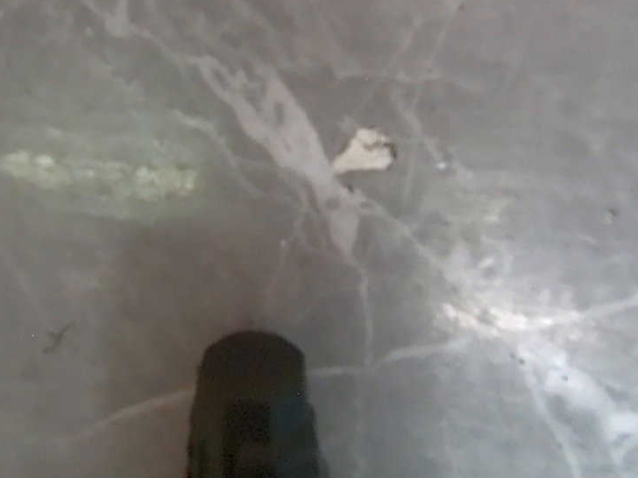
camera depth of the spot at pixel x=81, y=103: 0.08 m.
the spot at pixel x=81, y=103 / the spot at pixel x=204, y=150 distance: 0.02 m.
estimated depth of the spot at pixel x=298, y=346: 0.09 m.
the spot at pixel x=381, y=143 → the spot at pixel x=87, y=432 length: 0.06 m.
